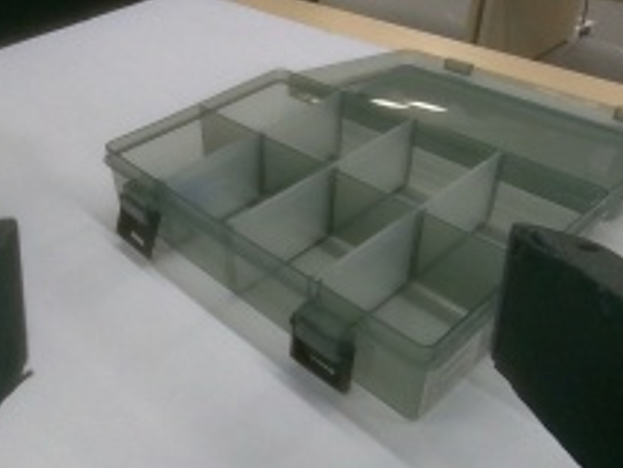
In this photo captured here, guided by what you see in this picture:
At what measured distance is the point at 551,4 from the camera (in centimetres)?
191.2

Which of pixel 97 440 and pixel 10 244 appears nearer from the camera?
pixel 10 244

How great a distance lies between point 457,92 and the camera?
446mm

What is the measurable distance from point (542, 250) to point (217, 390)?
0.19 meters

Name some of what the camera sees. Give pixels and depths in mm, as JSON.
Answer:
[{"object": "box", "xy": [343, 197], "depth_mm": 304}]

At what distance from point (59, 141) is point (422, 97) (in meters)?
0.24

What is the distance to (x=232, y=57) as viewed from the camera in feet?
1.68

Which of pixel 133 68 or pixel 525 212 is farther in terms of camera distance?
pixel 133 68

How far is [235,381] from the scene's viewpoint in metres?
0.25

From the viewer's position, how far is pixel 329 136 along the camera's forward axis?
1.213 ft

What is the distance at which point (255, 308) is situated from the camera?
28.2 cm

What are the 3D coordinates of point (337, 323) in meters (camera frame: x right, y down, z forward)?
(0.008, 0.031, 0.230)

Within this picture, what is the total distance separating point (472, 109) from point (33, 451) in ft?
1.08

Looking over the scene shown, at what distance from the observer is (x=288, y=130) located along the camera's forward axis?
342 mm

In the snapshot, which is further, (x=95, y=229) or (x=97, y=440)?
(x=95, y=229)

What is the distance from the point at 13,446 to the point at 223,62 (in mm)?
359

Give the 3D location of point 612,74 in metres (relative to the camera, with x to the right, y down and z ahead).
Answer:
(0.841, -0.457, 1.960)

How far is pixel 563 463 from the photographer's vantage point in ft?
0.77
